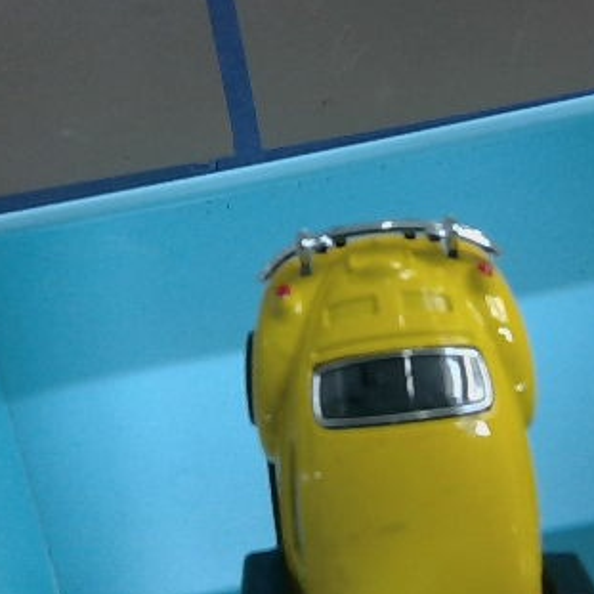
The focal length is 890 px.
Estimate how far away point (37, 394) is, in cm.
34.7
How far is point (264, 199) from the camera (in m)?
0.333
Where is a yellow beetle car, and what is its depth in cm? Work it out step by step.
Location: (388, 369)
Edges: (275, 491), (533, 477)
Size in pixels = √((533 − 275)² + (491 − 477)²) = 258 px
True size ≈ 4.2 cm
Depth = focal length × true size ÷ size in pixels = 890 × 4.2 ÷ 258 = 14.5 cm
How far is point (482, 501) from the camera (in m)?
0.139
